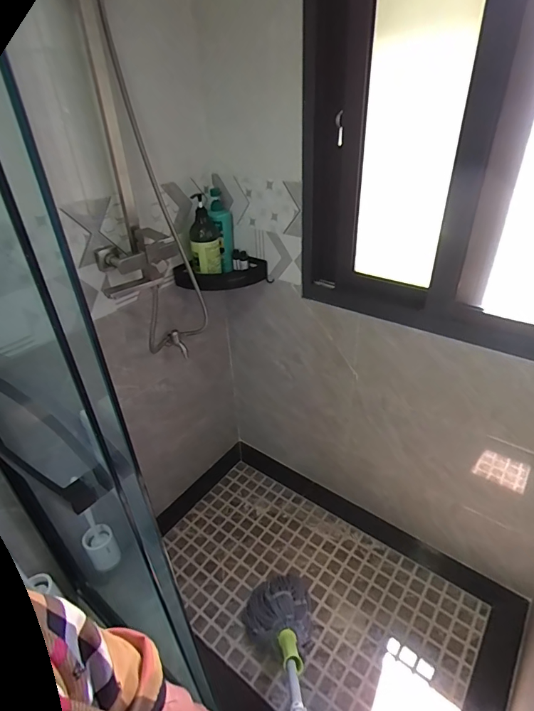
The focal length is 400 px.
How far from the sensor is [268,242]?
49.27 inches

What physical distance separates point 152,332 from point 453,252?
85.3 centimetres

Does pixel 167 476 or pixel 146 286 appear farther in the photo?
pixel 167 476

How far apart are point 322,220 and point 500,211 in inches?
17.48

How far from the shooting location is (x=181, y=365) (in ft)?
4.795

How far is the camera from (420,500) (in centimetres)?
139.9

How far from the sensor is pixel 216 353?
156.6 centimetres

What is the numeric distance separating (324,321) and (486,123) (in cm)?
64.5

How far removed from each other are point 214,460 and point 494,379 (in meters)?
1.203

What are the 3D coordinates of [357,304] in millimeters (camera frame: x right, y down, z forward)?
(266, -150, 1184)

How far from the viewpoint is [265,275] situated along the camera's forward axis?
130.1 centimetres

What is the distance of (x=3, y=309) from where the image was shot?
88.0 centimetres

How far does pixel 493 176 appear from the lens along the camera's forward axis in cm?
83.9

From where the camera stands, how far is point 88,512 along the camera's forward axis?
132.4 centimetres

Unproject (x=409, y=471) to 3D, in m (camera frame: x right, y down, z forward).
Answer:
(0.481, 0.391, 1.356)

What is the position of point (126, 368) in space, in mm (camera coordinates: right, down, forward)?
(-436, 41, 1242)

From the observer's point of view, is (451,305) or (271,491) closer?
(451,305)

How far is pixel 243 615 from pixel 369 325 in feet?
3.265

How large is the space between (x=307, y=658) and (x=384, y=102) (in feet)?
4.965

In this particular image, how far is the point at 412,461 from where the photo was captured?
1320mm

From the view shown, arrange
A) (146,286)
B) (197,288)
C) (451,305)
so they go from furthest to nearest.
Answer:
(197,288) > (146,286) > (451,305)

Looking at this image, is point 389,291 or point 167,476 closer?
point 389,291

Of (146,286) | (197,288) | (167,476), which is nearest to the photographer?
(146,286)
